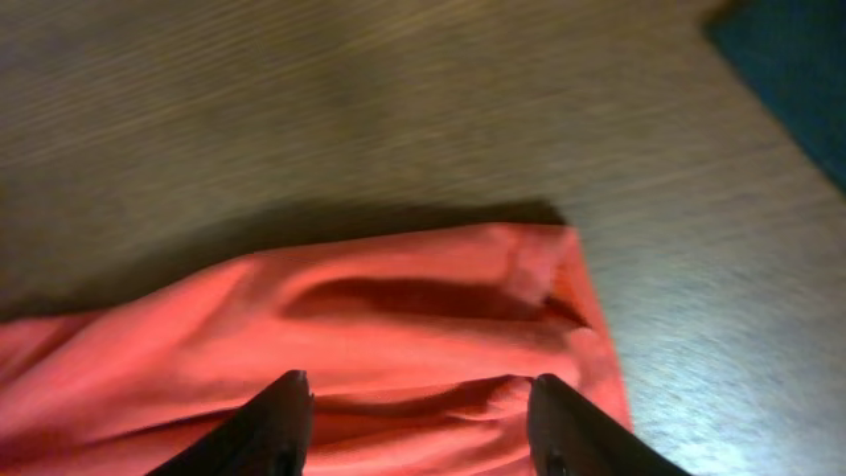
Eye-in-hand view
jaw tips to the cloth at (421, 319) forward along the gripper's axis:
6.1 centimetres.
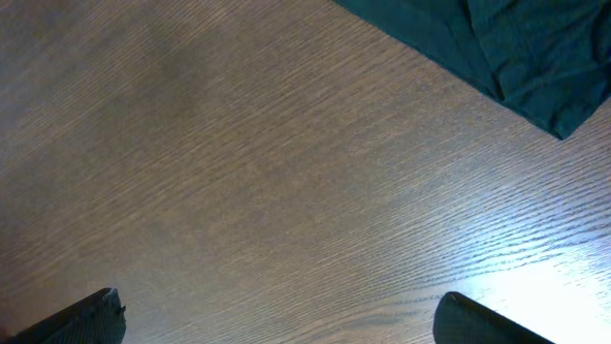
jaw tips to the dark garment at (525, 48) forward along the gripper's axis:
17.1 centimetres.
